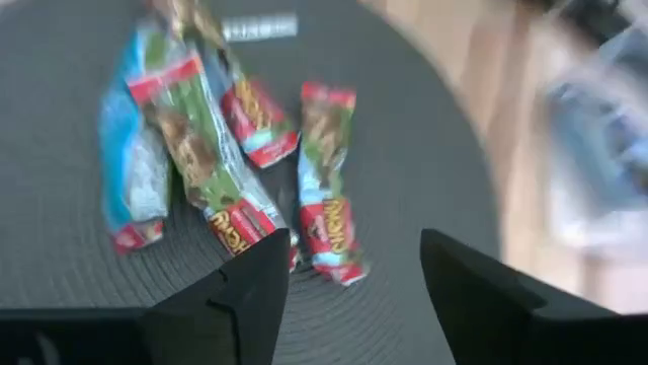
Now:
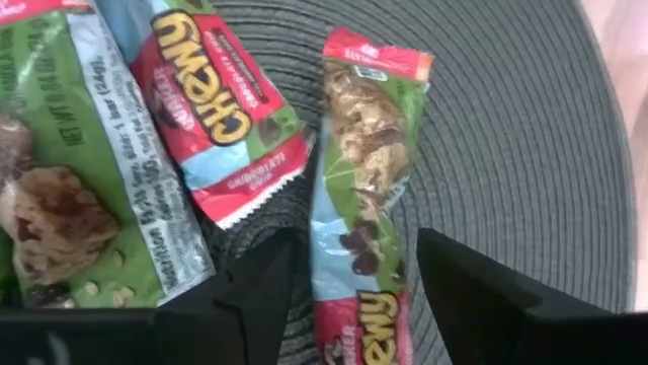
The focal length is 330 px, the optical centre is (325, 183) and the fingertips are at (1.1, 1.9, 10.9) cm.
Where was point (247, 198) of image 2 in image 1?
[271, 158]
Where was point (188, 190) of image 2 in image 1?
[245, 153]
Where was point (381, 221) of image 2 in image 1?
[332, 167]
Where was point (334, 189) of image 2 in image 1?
[308, 152]
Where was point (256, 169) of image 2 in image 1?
[275, 145]
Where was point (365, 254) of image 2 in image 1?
[324, 181]
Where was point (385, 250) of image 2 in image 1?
[334, 180]
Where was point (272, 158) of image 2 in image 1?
[282, 141]
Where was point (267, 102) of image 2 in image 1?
[278, 117]
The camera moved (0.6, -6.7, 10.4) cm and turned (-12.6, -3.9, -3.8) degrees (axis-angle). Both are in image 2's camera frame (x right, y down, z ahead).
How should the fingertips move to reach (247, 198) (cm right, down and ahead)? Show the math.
Match in image 1: (271, 158)
Lens distortion: small
Corrected for the turn = (271, 158) rotated by (12.6, 3.9, 3.8) degrees = (296, 80)
Disparity in y = 80 - 198 = -118 px
Pixels from centre = 80 - 183 = -103 px
Depth = (focal length × move down - pixels from centre × move ahead) / disparity = (330 × (-6.7) - (-103) × 10.4) / (-118) = (-2211 - (-1071.2)) / (-118) = -1139.8 / (-118) = 9.7 cm
Right of the camera = (x - centre x) × depth / focal length = (247 - 325) × 9.7 / 330 = -2.3 cm
Down from the camera = (y - centre y) × depth / focal length = (198 - 183) × 9.7 / 330 = 0.4 cm
Offset = (right, down, depth) - fingertips = (-2.3, 0.4, 9.7) - (1.1, 1.9, 10.9) = (-3.4, -1.5, -1.2) cm
Between the fingers? maybe
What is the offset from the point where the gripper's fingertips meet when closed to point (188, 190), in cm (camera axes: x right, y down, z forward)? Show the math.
Match in image 1: (245, 153)
Lens distortion: small
Corrected for the turn = (245, 153) rotated by (12.6, 3.9, 3.8) degrees = (270, 73)
Disparity in y = 73 - 190 = -117 px
Pixels from centre = 73 - 183 = -110 px
Depth = (focal length × move down - pixels from centre × move ahead) / disparity = (330 × (-6.7) - (-110) × 10.4) / (-117) = (-2211 - (-1144)) / (-117) = -1067 / (-117) = 9.1 cm
Right of the camera = (x - centre x) × depth / focal length = (188 - 325) × 9.1 / 330 = -3.8 cm
Down from the camera = (y - centre y) × depth / focal length = (190 - 183) × 9.1 / 330 = 0.2 cm
Offset = (right, down, depth) - fingertips = (-3.8, 0.2, 9.1) - (1.1, 1.9, 10.9) = (-4.9, -1.7, -1.8) cm
Between the fingers? no
